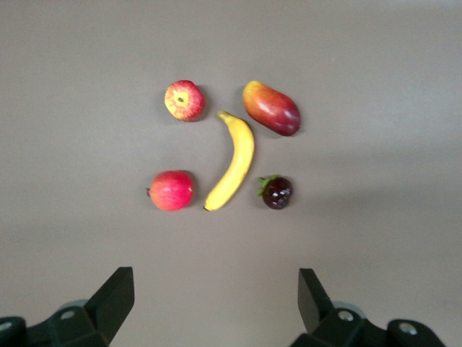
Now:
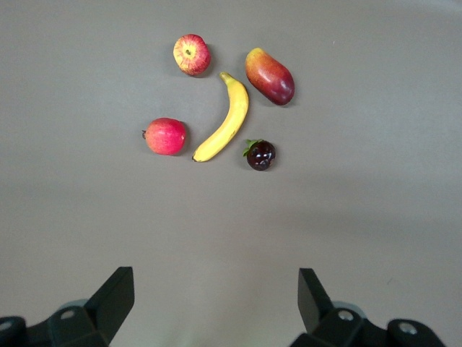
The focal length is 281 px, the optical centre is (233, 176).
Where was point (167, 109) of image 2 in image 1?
[168, 160]
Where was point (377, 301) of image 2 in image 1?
[436, 328]
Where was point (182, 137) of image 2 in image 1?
[189, 189]
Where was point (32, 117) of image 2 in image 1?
[29, 193]
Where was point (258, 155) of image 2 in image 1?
[275, 194]
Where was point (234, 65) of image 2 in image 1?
[231, 102]
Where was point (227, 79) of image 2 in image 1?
[227, 118]
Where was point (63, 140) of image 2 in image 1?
[65, 211]
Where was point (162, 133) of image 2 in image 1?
[168, 189]
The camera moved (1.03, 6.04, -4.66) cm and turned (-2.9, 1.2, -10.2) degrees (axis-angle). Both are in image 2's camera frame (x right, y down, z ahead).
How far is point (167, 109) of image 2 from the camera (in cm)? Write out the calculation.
Match in image 1: (168, 160)
Lens distortion: small
Corrected for the turn = (168, 160) rotated by (2.9, -1.2, 10.2) degrees = (167, 134)
Parallax in y = 134 - 109 = 25 px
Pixels from centre = 134 - 176 = -42 px
Depth = (focal length * move down - pixels from centre * move ahead) / parallax = (281 * 6.04 - (-42) * (-4.66)) / 25 = (1697.24 - 195.72) / 25 = 1501.52 / 25 = 60.1 cm
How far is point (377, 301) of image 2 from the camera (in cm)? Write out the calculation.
Match in image 1: (436, 328)
Lens distortion: small
Corrected for the turn = (436, 328) rotated by (2.9, -1.2, 10.2) degrees = (394, 340)
Parallax in y = 340 - 301 = 39 px
Pixels from centre = 340 - 176 = 164 px
Depth = (focal length * move down - pixels from centre * move ahead) / parallax = (281 * 6.04 - 164 * (-4.66)) / 39 = (1697.24 - (-764.24)) / 39 = 2461.48 / 39 = 63.1 cm
